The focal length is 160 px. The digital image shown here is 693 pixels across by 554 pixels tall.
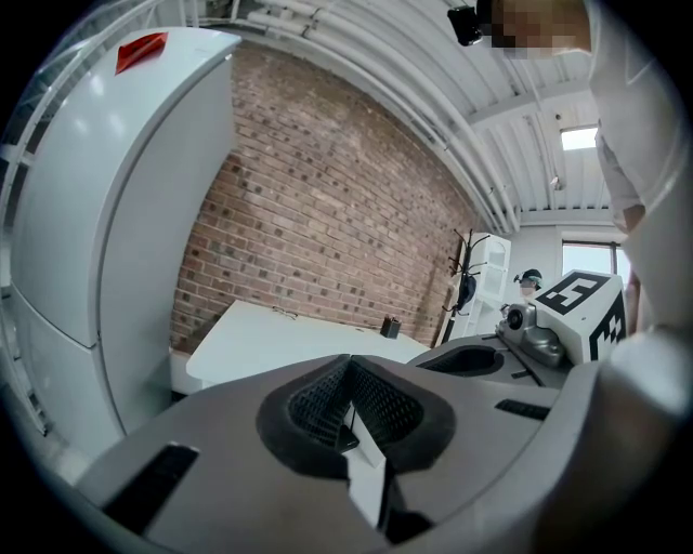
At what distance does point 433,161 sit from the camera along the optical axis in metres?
1.364

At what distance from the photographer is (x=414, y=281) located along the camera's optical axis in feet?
4.386

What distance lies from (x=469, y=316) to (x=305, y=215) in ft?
5.505

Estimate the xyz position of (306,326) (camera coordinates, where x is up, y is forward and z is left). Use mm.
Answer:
(-257, 783, 206)

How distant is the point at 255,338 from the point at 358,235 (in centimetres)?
82.1

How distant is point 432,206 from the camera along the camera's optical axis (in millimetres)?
1377

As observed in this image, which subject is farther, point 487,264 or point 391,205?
point 487,264

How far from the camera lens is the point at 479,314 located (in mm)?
1518

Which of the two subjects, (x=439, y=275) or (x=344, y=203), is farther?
(x=439, y=275)

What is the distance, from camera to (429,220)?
4.463 feet

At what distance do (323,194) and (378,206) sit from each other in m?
0.404

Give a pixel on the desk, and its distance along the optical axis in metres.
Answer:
(283, 334), 0.586 metres

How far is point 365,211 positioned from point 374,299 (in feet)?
1.998

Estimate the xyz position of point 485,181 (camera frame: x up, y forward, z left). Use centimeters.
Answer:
(109.0, 141.3, -159.1)

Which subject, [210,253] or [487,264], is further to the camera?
[487,264]

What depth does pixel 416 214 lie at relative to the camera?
127.5 cm

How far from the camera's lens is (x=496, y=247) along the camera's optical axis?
4.607 feet

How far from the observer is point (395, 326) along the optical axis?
1.028 m
